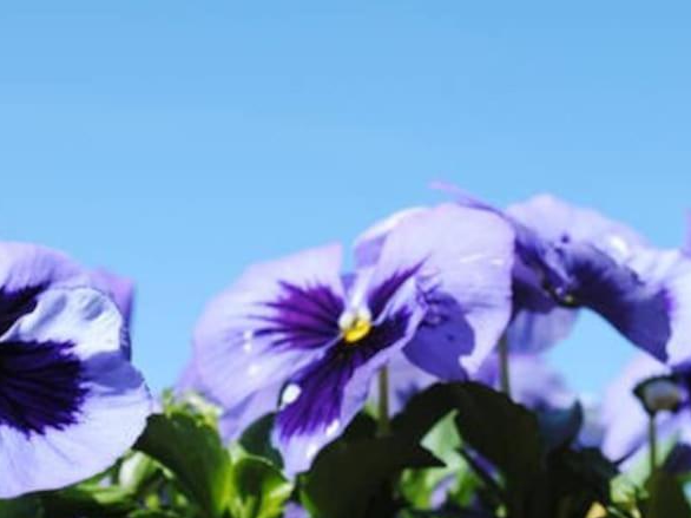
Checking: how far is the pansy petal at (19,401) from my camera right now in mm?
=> Roughly 450mm from the viewpoint.
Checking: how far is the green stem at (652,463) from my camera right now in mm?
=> 566mm from the camera.
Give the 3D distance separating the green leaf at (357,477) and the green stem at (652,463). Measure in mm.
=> I get 91mm.
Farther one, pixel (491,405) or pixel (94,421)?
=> Farther: pixel (491,405)
